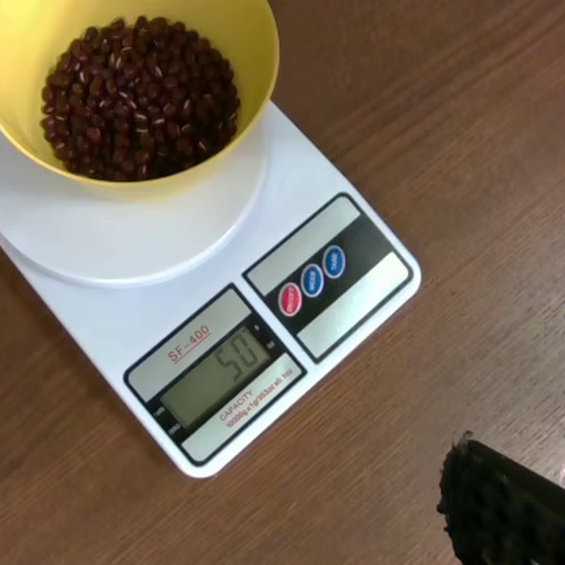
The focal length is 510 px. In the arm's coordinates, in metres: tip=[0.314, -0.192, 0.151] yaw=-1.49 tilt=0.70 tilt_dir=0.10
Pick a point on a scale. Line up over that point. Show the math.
Scale: pixel (342, 339)
Where the gripper would land: (218, 433)
Gap right in the picture ≈ 0.060 m
Gap up in the picture ≈ 0.043 m
Picture right, in the arm's axes = (cos(yaw), sin(yaw)) = (cos(-1.49), sin(-1.49)) = (0.081, -0.997)
Picture up, in the arm's axes = (-sin(yaw), cos(yaw)) = (0.997, 0.081)
Move = gap right × picture right + gap up × picture up = 0.060 × (0.081, -0.997) + 0.043 × (0.997, 0.081) = (0.048, -0.056) m
Goal = tip + move = (0.314, -0.192) + (0.048, -0.056) = (0.362, -0.248) m
Length of the move = √(0.048² + (-0.056)²) = 0.074 m
Lined up before moving (within 0.02 m)? 0.074 ≥ 0.02, so no
